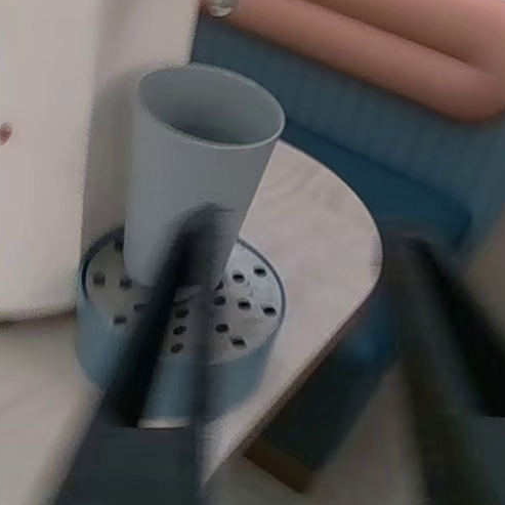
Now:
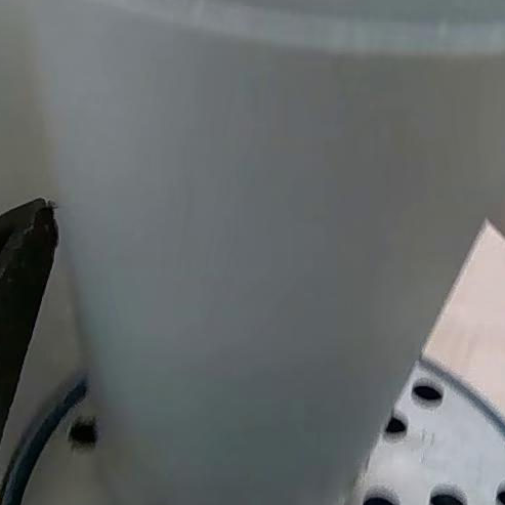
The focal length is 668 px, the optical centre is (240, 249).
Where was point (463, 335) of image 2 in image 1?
[320, 276]
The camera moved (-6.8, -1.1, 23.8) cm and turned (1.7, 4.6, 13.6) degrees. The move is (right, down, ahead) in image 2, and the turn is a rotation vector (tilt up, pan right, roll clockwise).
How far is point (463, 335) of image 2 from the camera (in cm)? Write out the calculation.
Match in image 1: (320, 276)
Lens distortion: small
Without the rotation = (320, 276) rotated by (-1.7, -4.6, -13.6) degrees = (273, 282)
Shift in x = 273 − 463 = -190 px
Pixels from centre = 273 − 240 = 33 px
Depth = (focal length × move right − pixels from centre × move ahead) ÷ shift = (668 × (-6.8) − 33 × 23.8) ÷ (-190) = (-4542.4 − 785.4) ÷ (-190) = -5327.8 ÷ (-190) = 28.0 cm
